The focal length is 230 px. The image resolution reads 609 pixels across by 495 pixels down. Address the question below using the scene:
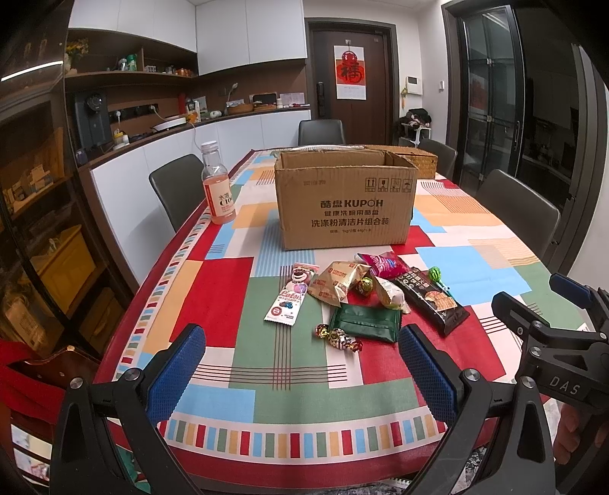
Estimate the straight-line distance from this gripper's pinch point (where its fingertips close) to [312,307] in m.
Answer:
0.189

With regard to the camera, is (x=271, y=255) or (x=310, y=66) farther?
(x=310, y=66)

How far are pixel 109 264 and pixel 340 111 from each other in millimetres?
2538

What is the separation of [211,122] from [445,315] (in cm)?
223.0

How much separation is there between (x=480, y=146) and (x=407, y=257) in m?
1.837

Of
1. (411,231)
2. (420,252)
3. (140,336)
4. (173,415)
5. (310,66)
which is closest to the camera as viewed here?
(173,415)

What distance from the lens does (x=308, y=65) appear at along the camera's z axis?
1752mm

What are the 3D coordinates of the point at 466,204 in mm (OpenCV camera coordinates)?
(497, -165, 568)

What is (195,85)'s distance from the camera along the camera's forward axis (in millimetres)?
1786

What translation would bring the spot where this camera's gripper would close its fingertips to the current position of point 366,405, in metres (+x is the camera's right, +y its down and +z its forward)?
(0.066, 0.115, 0.068)

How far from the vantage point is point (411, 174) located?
328 millimetres

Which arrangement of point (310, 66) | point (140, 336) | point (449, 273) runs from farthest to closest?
point (310, 66)
point (449, 273)
point (140, 336)

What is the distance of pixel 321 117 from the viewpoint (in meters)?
2.254

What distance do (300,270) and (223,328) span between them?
14.4 centimetres

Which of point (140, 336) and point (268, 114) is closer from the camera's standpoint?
point (140, 336)

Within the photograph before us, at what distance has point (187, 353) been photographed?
88mm

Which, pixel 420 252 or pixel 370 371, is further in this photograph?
pixel 420 252

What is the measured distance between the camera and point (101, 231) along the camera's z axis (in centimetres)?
75.8

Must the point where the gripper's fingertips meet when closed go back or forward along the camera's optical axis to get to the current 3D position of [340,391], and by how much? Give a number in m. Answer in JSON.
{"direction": "forward", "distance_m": 0.085}

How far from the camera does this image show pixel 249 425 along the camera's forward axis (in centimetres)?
18.8

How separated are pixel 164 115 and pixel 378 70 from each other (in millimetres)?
2272

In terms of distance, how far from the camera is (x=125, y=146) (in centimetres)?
80.3

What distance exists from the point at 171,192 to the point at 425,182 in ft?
3.173

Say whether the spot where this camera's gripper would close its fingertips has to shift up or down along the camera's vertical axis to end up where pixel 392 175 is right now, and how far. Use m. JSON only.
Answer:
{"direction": "up", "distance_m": 0.165}

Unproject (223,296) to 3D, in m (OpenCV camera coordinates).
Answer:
(-0.120, 0.057, 0.340)

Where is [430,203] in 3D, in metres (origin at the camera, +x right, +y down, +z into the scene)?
(0.357, -0.153, 0.568)

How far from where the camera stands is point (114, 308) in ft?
2.936
